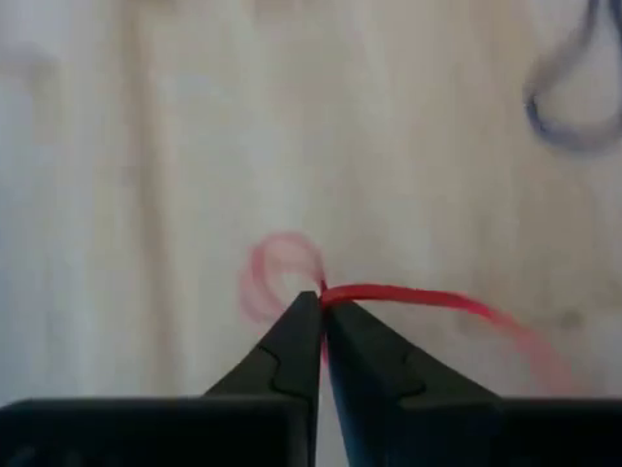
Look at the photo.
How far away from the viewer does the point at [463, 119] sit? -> 137 millimetres.
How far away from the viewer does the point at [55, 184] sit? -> 159 millimetres.
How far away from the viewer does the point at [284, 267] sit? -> 137 millimetres.
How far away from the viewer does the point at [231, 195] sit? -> 145 millimetres.
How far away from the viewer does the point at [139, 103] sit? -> 159 millimetres.
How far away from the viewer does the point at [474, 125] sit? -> 136 millimetres.
